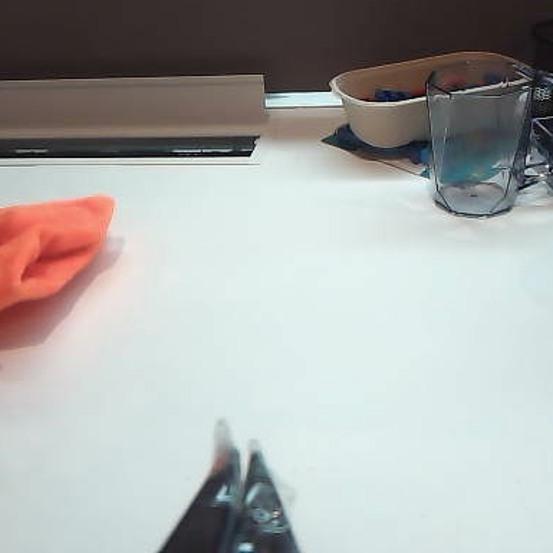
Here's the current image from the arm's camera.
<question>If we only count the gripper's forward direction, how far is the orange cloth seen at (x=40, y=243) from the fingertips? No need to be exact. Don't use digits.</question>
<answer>Two hundred seventy-seven millimetres</answer>
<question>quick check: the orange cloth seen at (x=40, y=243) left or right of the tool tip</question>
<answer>Left</answer>
